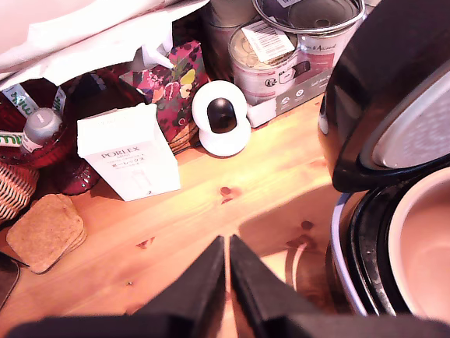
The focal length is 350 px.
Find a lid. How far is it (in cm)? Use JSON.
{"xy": [300, 5], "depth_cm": 57.6}
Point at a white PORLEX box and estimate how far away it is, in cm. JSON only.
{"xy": [121, 142], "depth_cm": 46.0}
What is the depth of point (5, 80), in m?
0.52
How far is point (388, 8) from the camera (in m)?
0.19
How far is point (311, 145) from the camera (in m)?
0.59
